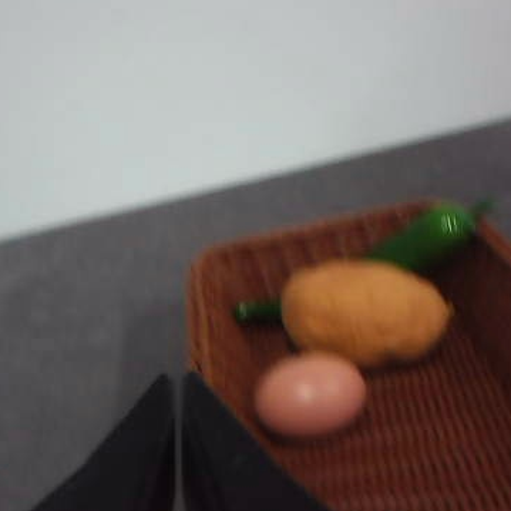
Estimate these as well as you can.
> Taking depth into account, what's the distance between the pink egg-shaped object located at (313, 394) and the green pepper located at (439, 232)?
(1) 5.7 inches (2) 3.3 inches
(1) 5.7 inches
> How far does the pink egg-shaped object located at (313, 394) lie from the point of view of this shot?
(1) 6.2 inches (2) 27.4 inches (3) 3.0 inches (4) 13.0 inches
(4) 13.0 inches
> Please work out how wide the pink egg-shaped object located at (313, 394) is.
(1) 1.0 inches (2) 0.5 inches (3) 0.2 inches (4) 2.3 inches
(4) 2.3 inches
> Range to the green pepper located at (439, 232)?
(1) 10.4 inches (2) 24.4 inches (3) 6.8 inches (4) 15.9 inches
(4) 15.9 inches
